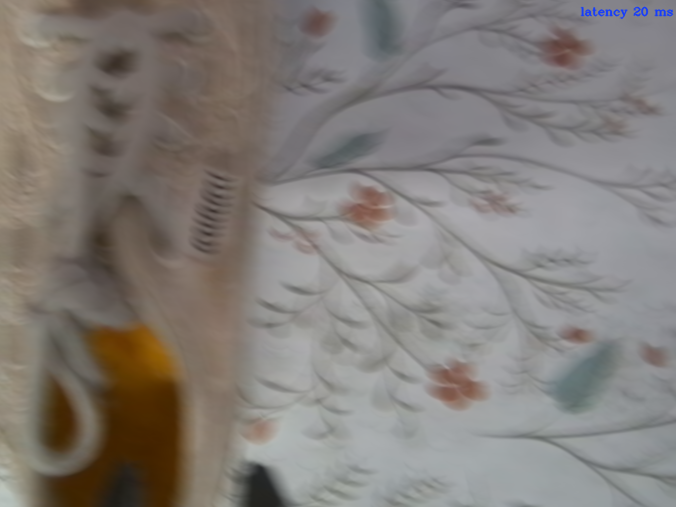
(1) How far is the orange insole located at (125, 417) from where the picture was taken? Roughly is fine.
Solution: 13 cm
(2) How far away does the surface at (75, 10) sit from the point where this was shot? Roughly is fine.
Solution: 12 cm
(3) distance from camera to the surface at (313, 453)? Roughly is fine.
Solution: 22 cm
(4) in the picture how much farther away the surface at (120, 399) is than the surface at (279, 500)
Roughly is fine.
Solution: 4 cm
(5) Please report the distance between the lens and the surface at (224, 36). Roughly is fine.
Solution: 13 cm
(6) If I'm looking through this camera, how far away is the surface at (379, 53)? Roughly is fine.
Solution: 20 cm
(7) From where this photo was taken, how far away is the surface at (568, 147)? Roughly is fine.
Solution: 22 cm
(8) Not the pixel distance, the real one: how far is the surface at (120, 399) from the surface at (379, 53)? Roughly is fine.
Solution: 15 cm
